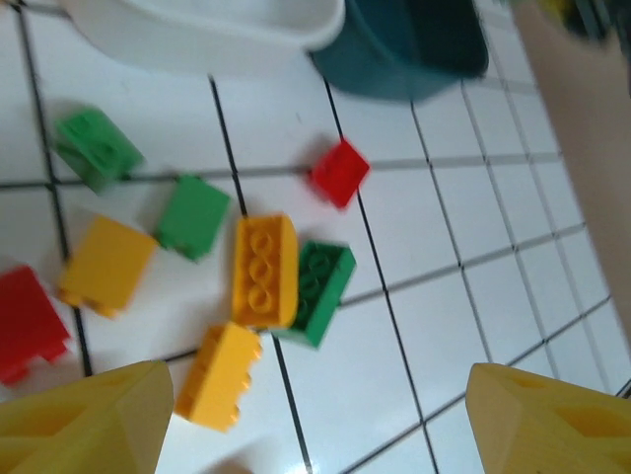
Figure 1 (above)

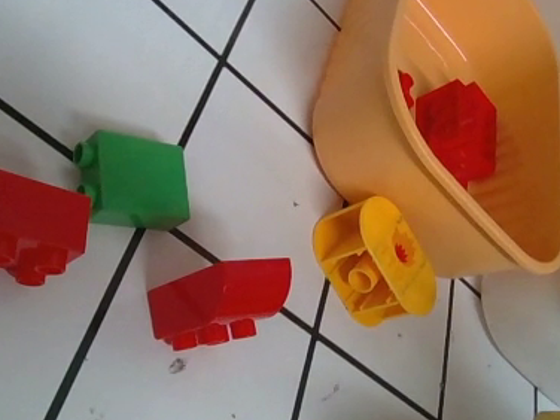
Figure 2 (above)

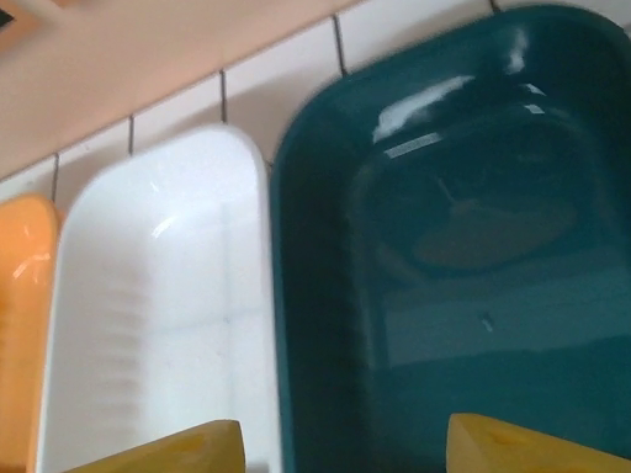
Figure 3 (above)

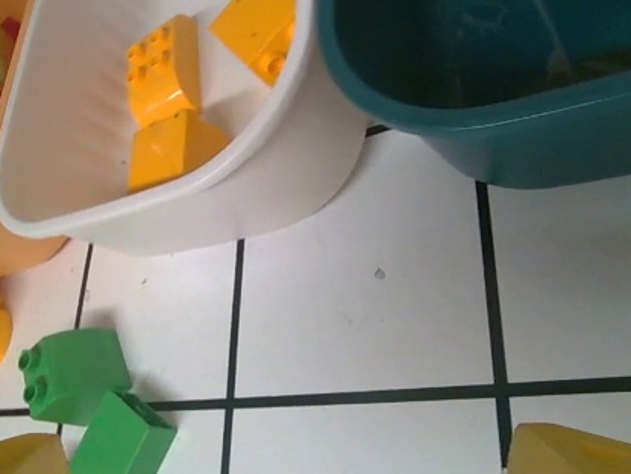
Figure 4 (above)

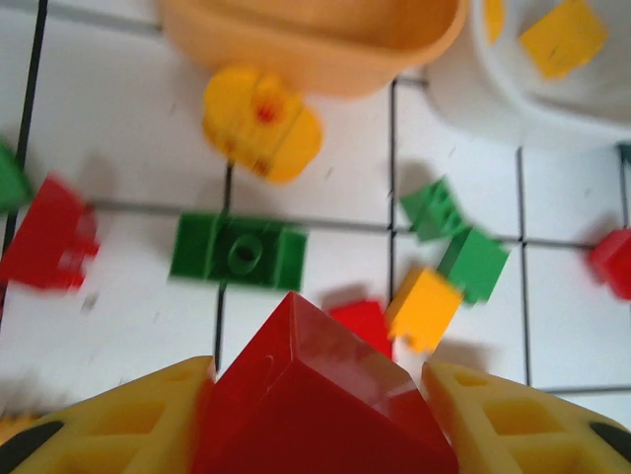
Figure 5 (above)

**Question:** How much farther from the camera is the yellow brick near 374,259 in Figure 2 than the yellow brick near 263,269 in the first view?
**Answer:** 2.0 inches.

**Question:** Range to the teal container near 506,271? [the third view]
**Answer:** 9.3 inches.

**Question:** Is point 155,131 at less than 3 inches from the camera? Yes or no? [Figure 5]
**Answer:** No.

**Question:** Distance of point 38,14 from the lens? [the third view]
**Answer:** 13.0 inches.

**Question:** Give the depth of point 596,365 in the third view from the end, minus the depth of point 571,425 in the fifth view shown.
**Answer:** 5.6 inches.

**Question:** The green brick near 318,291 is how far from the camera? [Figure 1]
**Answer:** 9.0 inches.

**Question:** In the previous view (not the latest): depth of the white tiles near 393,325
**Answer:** 7.9 inches.

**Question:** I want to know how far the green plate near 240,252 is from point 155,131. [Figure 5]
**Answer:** 3.5 inches.

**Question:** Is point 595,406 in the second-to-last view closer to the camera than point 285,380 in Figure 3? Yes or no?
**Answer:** Yes.

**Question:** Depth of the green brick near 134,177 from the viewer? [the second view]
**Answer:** 8.5 inches.

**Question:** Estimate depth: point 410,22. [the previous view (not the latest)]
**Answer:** 8.4 inches.

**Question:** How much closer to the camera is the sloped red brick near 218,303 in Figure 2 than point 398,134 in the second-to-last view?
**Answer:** 1.3 inches.

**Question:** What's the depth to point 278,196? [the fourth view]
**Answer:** 8.1 inches.

